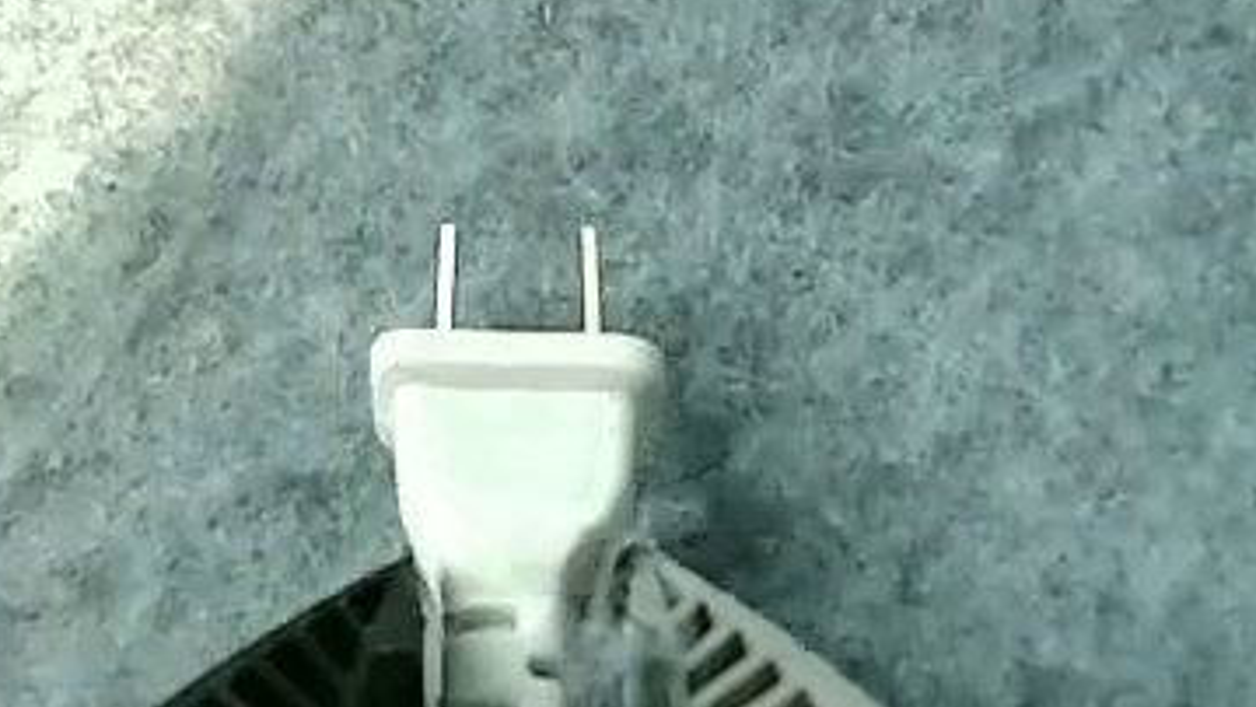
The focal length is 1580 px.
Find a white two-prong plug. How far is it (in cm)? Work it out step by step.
Location: (512, 449)
Edges: (404, 525), (631, 525)
Apparent size = 631 - 404 = 227 px
Physical size: about 1.8 cm
Distance = focal length * physical size / apparent size = 1580 * 1.8 / 227 = 12.5 cm
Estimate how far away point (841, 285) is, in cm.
15.3
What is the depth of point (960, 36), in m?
0.160
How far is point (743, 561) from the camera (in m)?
0.146
